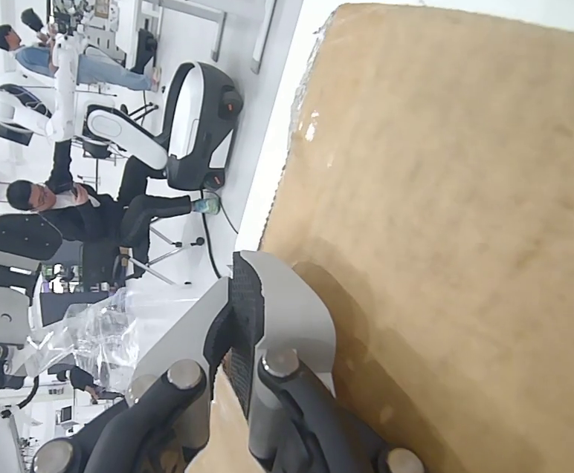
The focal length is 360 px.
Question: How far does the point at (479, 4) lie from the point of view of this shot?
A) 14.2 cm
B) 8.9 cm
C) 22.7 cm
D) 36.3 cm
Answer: C)

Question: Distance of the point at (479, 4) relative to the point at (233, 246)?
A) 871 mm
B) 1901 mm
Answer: B)

